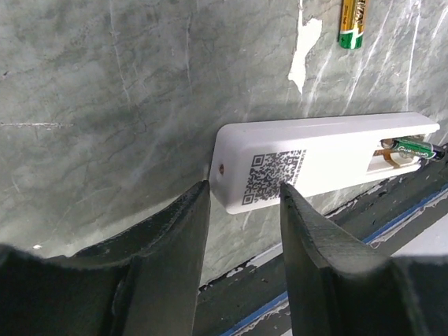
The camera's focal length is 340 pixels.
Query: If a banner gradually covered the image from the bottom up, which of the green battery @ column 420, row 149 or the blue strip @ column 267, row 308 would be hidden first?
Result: the blue strip
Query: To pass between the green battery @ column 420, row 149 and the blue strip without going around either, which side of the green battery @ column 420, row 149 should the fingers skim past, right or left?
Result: left
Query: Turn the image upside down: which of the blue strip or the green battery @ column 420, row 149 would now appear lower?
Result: the green battery
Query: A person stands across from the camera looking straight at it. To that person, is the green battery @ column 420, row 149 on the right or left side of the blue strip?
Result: left
